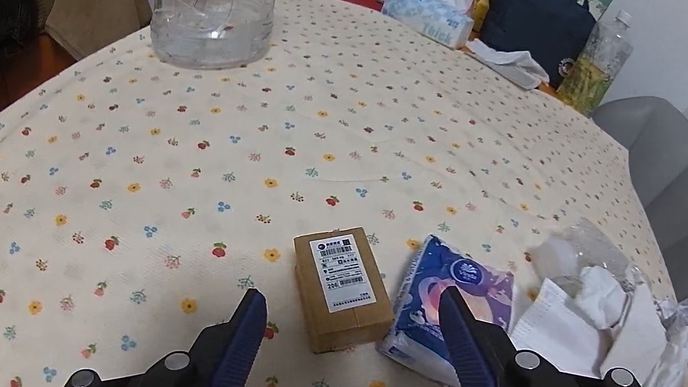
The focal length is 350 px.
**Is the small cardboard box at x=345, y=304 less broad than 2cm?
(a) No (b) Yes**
(a)

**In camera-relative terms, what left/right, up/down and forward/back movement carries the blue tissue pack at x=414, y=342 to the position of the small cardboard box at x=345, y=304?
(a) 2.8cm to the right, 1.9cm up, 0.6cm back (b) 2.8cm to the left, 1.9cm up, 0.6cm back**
(b)

